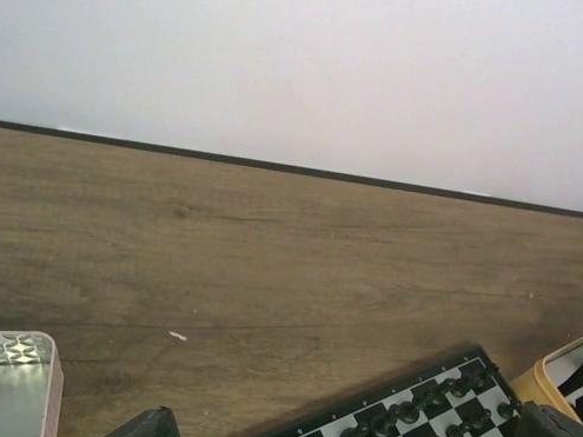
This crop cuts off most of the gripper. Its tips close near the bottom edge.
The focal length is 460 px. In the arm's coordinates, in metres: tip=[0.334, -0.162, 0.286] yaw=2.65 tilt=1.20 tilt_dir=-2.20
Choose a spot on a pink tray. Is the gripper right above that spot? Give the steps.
Pink tray: pixel (50, 404)
Spot straight below the gripper: below the image
Offset right in the image ≈ -0.117 m
Offset up in the image ≈ 0.092 m
Image right, in the arm's axes = (cos(yaw), sin(yaw)) = (cos(2.65), sin(2.65)) = (-0.882, 0.472)
Image up, in the arm's axes = (-sin(yaw), cos(yaw)) = (-0.472, -0.882)
Move = offset right × image right + offset up × image up = -0.117 × (-0.882, 0.472) + 0.092 × (-0.472, -0.882) = (0.060, -0.136) m
New position = tip + move = (0.334, -0.162) + (0.060, -0.136) = (0.394, -0.298) m
Length of the move = √(0.060² + (-0.136)²) = 0.149 m
Lined up (within 0.02 m)? 0.149 ≥ 0.02, so no
